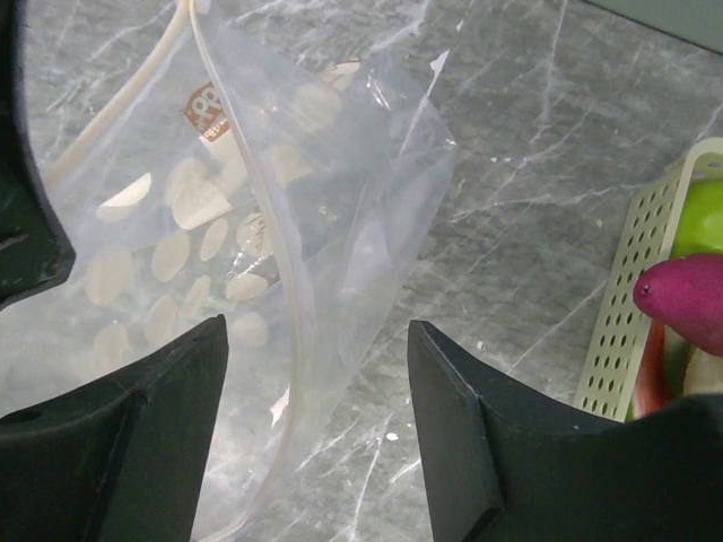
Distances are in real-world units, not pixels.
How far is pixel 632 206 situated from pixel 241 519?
1.231 feet

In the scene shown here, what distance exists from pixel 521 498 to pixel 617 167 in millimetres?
388

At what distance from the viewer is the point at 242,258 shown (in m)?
0.385

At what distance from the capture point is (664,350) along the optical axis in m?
0.362

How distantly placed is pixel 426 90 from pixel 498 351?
214 millimetres

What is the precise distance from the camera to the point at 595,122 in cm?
39.4

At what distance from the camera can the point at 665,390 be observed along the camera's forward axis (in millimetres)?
351

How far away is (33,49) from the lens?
16.11 inches

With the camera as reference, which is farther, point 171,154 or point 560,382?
point 171,154

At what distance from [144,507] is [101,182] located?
376 mm

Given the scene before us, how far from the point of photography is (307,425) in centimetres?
36.8

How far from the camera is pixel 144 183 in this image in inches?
15.49

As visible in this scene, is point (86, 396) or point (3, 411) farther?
point (3, 411)

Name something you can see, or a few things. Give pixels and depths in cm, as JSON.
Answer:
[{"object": "magenta-purple oblong root", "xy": [716, 303], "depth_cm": 25.4}]

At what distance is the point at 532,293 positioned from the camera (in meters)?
0.378

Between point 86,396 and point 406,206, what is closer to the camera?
point 86,396

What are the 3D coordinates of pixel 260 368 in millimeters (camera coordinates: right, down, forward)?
(-78, 75, 374)

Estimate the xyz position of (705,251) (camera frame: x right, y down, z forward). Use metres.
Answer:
(0.208, -0.012, 0.305)
